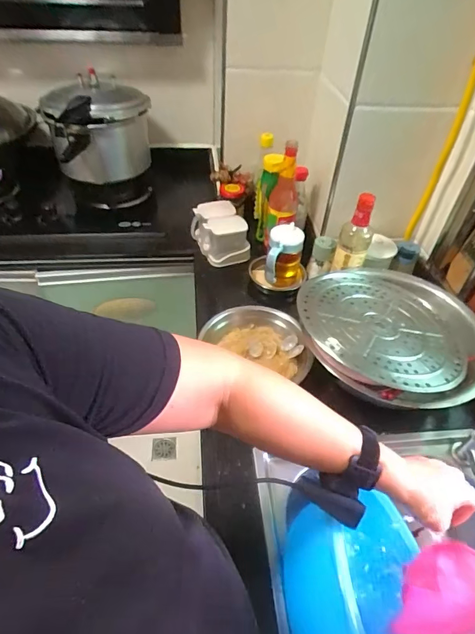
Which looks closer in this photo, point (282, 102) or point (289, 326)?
point (289, 326)

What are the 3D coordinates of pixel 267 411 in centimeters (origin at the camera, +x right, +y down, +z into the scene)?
(2.9, 9.0, 37.6)

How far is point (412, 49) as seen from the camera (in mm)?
1058

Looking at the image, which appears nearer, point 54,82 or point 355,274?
point 355,274

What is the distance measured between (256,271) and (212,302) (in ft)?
0.471

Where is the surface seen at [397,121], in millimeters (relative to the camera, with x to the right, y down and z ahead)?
(324, -394, 794)

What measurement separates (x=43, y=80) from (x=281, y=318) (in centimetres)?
107.2

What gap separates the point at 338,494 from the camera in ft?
1.393

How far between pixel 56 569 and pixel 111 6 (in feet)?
4.154

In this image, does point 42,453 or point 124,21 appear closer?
point 42,453

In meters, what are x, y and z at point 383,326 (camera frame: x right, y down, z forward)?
(0.269, 0.017, 0.723)

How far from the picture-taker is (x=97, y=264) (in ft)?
3.406

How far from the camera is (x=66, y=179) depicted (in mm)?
1292

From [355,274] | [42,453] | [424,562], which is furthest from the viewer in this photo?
[355,274]

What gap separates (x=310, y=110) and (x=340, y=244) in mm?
392

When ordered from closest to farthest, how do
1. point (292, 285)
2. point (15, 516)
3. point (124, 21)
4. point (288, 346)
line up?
point (15, 516)
point (288, 346)
point (292, 285)
point (124, 21)

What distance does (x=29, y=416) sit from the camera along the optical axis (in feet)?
0.714

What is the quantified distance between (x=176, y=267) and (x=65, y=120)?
46.2 centimetres

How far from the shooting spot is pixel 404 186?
906 millimetres

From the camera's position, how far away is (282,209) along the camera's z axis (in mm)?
953

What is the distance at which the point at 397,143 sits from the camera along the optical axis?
835 millimetres

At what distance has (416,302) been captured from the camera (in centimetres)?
79.4

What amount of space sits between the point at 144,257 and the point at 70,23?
67.9 cm
